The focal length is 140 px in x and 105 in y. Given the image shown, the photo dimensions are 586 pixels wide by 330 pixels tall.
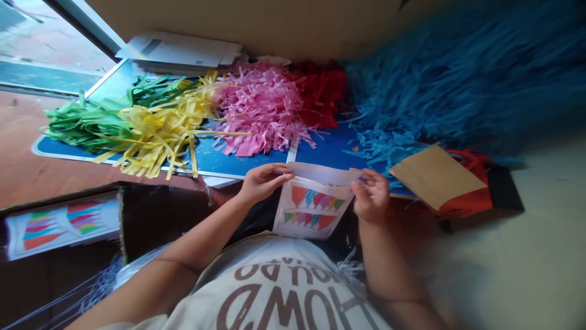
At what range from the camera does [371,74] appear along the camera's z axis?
0.432m

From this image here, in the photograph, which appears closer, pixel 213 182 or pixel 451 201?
pixel 451 201

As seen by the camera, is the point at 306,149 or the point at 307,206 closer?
the point at 307,206

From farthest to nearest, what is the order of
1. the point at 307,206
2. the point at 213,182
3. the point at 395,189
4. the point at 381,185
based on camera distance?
the point at 213,182 → the point at 395,189 → the point at 307,206 → the point at 381,185

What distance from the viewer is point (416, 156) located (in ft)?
1.278

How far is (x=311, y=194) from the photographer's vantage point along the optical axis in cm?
28.8

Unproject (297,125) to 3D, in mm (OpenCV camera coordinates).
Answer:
(1, -149, 413)

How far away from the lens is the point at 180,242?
264mm

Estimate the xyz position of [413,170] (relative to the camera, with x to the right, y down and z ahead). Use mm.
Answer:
(314, 20, 387)

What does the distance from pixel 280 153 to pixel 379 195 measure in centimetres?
26.1

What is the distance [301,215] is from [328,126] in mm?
334

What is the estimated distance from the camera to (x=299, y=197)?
30.2 cm

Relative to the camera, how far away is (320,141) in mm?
422

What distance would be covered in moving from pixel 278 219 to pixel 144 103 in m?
0.523

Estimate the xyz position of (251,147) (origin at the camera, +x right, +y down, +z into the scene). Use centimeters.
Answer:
(-11.8, -5.9, 38.2)

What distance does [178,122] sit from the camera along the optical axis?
0.371m

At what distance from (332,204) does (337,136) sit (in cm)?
26.4

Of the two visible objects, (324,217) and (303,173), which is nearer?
(303,173)

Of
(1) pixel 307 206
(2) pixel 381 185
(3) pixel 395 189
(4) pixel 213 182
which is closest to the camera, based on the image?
(2) pixel 381 185

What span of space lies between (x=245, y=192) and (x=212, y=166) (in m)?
0.159

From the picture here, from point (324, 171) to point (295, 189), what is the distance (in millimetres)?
77

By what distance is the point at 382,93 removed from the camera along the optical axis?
41.2cm

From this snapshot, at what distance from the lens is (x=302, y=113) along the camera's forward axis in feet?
1.423
